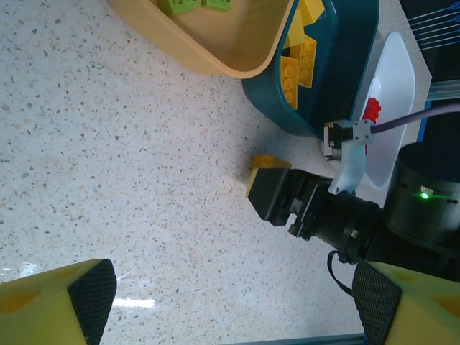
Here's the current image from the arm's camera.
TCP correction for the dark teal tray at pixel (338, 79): Right 15 centimetres, then up 1 centimetre
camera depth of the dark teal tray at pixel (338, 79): 40 centimetres
